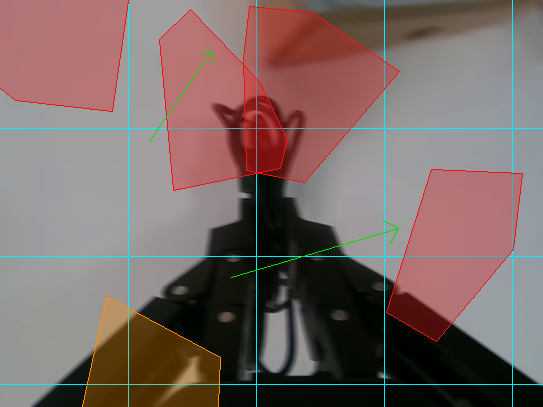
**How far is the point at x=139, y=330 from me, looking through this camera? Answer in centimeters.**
Roughly 8.2 centimetres

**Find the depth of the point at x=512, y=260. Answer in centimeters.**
Roughly 30.4 centimetres

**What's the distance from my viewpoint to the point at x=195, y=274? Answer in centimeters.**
Roughly 10.6 centimetres

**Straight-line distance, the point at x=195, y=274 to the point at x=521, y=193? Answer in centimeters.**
Roughly 30.2 centimetres

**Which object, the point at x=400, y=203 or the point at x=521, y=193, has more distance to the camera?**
The point at x=521, y=193

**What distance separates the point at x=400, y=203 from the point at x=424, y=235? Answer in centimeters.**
Roughly 3.2 centimetres

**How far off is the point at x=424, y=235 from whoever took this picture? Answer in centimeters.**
Roughly 26.9 centimetres

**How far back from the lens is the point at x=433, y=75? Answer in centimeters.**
Roughly 27.3 centimetres

